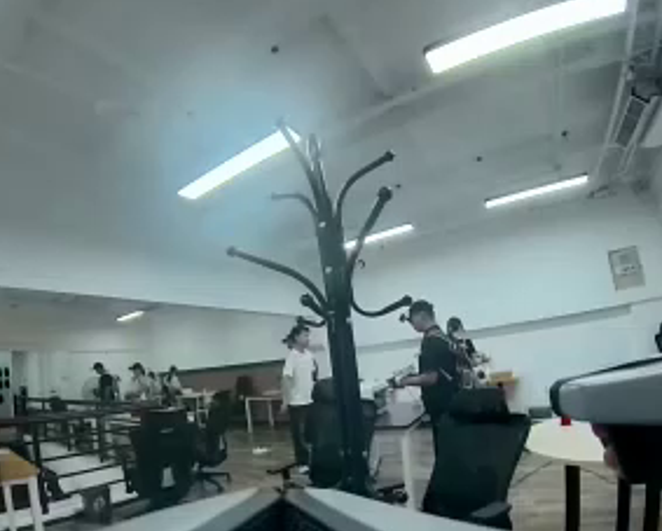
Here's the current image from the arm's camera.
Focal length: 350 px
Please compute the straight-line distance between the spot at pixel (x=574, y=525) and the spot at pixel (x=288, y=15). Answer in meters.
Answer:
Roughly 3.526 meters.
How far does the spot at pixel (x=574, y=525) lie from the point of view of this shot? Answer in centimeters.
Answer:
It's roughly 132.1 centimeters from the lens.
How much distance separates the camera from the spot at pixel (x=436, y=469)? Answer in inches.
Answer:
I'd say 64.1 inches.
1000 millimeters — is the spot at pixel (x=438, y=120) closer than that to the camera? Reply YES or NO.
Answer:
NO
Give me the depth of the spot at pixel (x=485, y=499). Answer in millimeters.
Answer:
Depth: 1364 millimeters.
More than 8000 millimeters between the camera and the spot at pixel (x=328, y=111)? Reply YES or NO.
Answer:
NO
